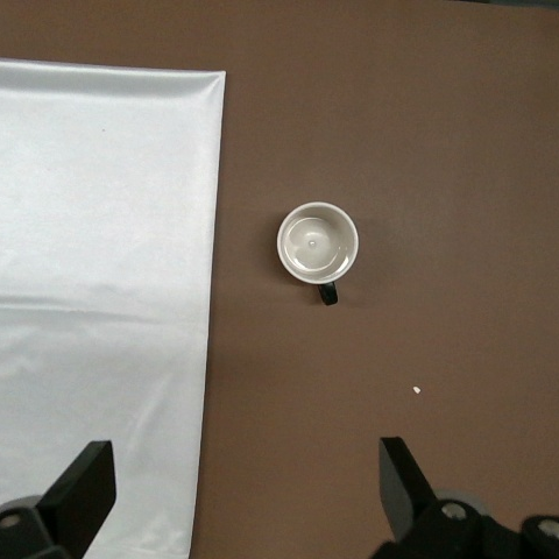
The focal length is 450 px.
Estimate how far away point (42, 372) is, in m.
0.62
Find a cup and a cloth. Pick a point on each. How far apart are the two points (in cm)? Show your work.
Cup: pixel (317, 235), depth ~ 60.6 cm
Cloth: pixel (61, 183), depth ~ 60.4 cm
Offset across the image ~ 35.2 cm
Depth offset = 60.6 - 60.4 = 0.2 cm
Straight-line distance = sqrt(offset across the image**2 + depth offset**2) = sqrt(35.2**2 + 0.2**2) = 35.2 cm
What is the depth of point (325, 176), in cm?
60.1
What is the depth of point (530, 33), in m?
0.59
